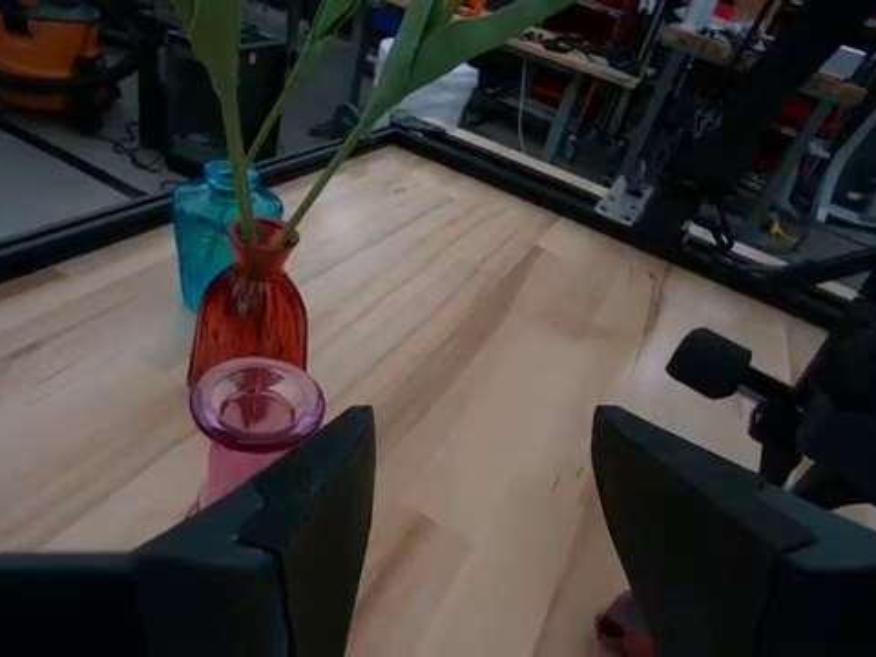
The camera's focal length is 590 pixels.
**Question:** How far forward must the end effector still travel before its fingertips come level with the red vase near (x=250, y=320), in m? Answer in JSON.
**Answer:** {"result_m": 0.200}

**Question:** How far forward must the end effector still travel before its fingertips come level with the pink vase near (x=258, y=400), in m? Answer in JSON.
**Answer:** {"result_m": 0.046}

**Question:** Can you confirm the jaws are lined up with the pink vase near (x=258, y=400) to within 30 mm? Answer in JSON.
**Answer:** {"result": false}

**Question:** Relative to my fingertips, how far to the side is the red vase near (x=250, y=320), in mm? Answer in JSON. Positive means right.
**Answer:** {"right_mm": -108}

